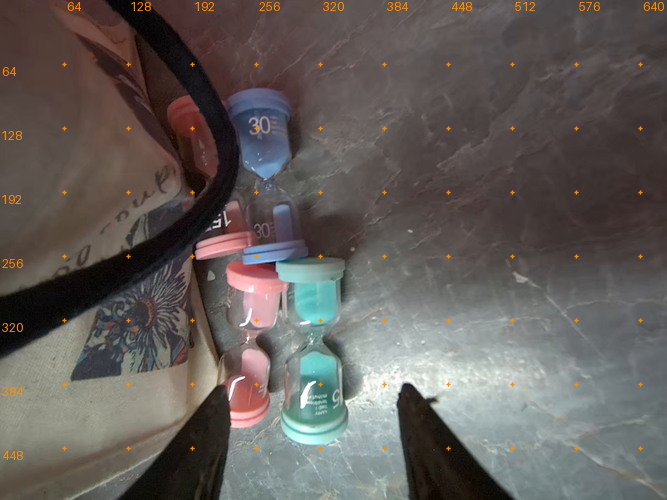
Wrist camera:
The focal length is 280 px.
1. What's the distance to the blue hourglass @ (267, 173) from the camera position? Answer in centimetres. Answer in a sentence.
The camera sees the blue hourglass @ (267, 173) at a depth of 18.3cm.
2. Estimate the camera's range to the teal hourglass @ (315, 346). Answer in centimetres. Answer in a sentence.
The image puts the teal hourglass @ (315, 346) at a depth of 18.3cm.
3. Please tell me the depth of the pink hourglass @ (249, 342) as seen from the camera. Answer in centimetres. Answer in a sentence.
From the lens, the pink hourglass @ (249, 342) is about 20.4cm away.
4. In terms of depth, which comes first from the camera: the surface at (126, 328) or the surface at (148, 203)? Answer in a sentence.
Measured from the camera, the closer of the surface at (126, 328) and the surface at (148, 203) is the surface at (148, 203).
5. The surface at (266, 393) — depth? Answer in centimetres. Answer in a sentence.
The surface at (266, 393) appears at a camera distance of 20.1cm.
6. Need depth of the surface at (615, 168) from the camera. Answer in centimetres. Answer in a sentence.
Seen from the camera, the surface at (615, 168) lies at a depth of 15.0cm.
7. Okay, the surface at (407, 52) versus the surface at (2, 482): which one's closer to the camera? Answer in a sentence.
Checking the surface at (407, 52) against the surface at (2, 482), the one with less depth is the surface at (2, 482).
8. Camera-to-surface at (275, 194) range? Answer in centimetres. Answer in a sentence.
The distance between the lens and the surface at (275, 194) is 20.9cm.
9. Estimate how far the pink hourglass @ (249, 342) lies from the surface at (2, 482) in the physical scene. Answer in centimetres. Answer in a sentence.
The surface at (2, 482) and the pink hourglass @ (249, 342) are 12.6cm apart.
